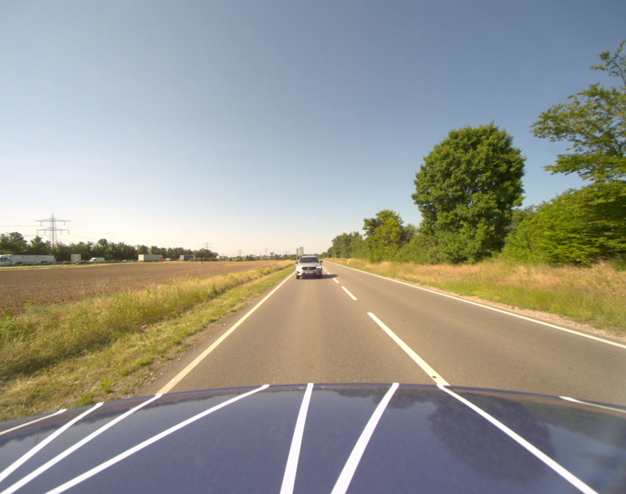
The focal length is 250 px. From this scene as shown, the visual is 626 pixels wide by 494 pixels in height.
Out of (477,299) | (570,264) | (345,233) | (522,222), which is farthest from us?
(345,233)

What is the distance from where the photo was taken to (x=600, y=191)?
7.38 metres

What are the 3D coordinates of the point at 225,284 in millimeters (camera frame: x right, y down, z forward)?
(-4771, 2057, 13590)

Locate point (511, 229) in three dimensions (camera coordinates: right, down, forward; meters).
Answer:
(10.70, -0.91, 13.76)

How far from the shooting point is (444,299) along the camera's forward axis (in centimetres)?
906

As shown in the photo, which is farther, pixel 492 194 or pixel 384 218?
pixel 384 218

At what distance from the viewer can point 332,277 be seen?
18.8m

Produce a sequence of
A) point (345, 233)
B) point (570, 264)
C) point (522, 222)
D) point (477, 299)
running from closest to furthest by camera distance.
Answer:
point (477, 299) → point (570, 264) → point (522, 222) → point (345, 233)

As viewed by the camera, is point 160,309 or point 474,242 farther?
point 474,242

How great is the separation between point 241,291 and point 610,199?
554 inches

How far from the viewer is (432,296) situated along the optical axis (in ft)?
31.7

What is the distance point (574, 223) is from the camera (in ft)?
30.5

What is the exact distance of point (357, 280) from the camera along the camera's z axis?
54.8 feet

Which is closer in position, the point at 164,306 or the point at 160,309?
the point at 160,309

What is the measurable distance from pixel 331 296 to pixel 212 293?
17.4 ft

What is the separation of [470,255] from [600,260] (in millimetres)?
5230

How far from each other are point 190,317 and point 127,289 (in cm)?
1131

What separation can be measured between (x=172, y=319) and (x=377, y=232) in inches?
1143

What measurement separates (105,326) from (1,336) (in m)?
1.47

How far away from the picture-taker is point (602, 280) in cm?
806

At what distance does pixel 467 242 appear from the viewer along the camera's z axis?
1450cm

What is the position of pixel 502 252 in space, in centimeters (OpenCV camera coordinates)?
(1002, 30, 1349)

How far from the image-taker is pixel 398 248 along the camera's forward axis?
3008 centimetres
